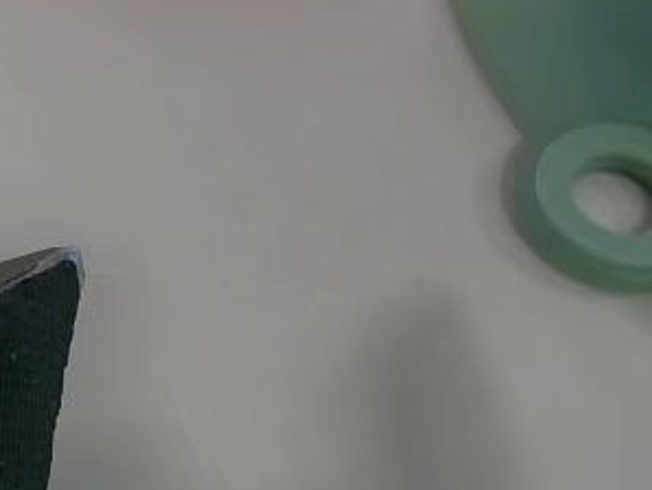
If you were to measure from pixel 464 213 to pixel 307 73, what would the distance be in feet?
0.162

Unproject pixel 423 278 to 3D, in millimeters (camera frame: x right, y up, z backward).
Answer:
(18, -6, -160)

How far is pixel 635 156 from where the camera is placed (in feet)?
0.576

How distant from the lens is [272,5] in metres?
0.202

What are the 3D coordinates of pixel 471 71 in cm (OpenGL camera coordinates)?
(3.2, 3.9, -19.2)

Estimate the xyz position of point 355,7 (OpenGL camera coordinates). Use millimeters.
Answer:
(7, 57, -203)

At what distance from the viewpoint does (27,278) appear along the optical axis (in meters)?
0.086

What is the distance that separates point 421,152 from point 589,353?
0.053 meters

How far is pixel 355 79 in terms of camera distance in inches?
7.47

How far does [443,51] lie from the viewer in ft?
0.642

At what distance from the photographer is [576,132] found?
0.583 ft

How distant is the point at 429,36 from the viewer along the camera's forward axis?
0.198 metres

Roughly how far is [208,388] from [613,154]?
9.4 centimetres

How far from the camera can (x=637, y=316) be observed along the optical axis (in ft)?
0.516

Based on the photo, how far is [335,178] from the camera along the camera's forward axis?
173mm

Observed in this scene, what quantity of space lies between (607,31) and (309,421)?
11.8 cm
